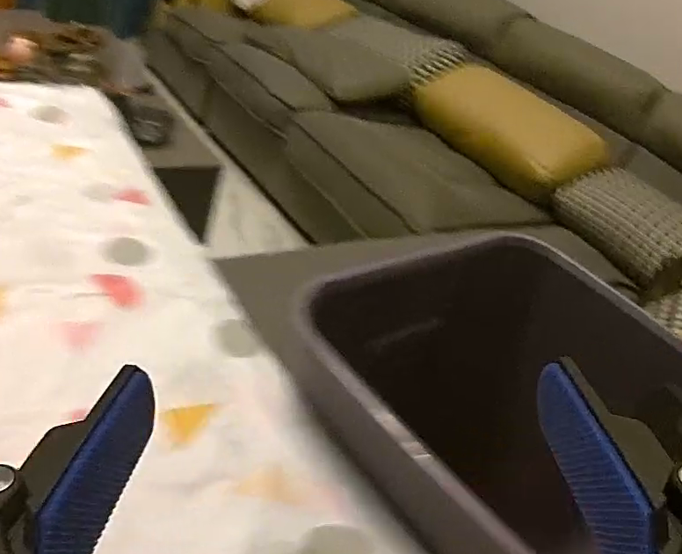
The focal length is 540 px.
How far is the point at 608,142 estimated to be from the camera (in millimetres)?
1594

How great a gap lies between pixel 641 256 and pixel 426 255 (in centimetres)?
111.5

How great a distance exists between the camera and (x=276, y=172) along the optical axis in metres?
1.662

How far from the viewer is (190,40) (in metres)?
2.065

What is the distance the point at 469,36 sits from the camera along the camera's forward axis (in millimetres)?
1924

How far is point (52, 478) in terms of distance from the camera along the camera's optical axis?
0.244ft

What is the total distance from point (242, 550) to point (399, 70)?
1.816 m

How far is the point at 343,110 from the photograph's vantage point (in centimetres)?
166.8

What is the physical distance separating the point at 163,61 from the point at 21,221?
2.334 metres

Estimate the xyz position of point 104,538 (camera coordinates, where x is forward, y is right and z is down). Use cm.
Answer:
(18.2, -9.4, 10.7)

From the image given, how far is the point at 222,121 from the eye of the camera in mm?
1908

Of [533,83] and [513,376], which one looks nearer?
[513,376]

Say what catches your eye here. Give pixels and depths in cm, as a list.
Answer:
- patterned tablecloth (1, 231): 29.9 cm
- bin (441, 513): 20.3 cm

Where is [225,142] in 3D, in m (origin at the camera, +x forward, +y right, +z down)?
(1.905, -0.429, -0.493)

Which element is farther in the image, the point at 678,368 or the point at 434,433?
the point at 434,433

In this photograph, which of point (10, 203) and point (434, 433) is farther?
point (434, 433)

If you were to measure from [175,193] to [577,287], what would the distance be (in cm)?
83.3

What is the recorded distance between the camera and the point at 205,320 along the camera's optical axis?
0.309 meters
